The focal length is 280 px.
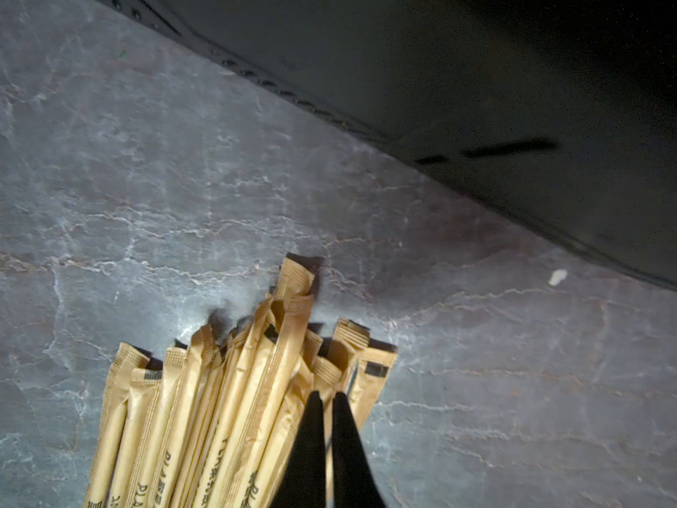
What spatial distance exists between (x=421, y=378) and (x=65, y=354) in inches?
6.43

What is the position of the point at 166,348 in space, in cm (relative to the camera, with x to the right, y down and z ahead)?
(-7.8, 4.0, 12.8)

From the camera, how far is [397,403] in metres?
0.134

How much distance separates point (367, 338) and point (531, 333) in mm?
71

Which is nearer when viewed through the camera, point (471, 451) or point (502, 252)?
point (502, 252)

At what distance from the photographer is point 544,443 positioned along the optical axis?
0.459 feet

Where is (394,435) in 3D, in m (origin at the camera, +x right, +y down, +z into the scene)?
(0.027, 0.081, 0.139)

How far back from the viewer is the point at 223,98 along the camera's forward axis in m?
0.103

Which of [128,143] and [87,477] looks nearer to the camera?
[128,143]

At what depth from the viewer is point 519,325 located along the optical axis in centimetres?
12.5

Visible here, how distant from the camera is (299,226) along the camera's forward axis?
11.5 cm

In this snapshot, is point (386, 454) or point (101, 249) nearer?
point (101, 249)

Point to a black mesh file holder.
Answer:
(545, 109)

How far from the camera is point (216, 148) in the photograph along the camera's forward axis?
0.107 meters

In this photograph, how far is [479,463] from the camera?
5.61 inches

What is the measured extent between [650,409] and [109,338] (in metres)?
0.248

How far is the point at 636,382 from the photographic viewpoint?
0.132 metres

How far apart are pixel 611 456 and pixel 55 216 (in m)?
0.270
